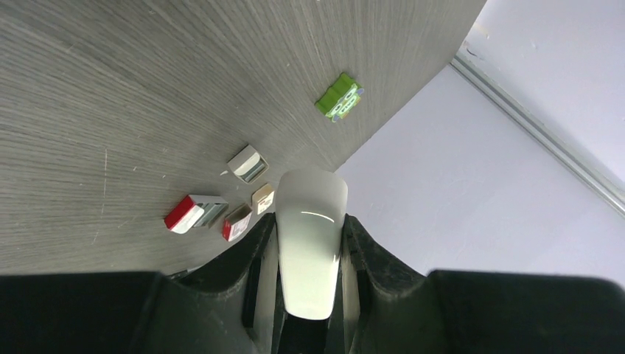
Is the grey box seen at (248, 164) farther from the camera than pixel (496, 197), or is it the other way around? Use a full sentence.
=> Between the grey box seen at (248, 164) and pixel (496, 197), the greater distance from the camera belongs to pixel (496, 197).
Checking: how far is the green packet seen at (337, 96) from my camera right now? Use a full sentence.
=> In this image, the depth of the green packet seen at (337, 96) is roughly 35.6 cm.
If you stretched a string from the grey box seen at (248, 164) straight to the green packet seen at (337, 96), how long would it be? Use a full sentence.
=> Going straight from the grey box seen at (248, 164) to the green packet seen at (337, 96) covers 12.8 cm.
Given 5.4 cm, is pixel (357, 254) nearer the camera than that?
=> no
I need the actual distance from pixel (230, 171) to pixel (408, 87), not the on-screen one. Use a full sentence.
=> Measured point to point, pixel (230, 171) and pixel (408, 87) are 49.9 cm apart.
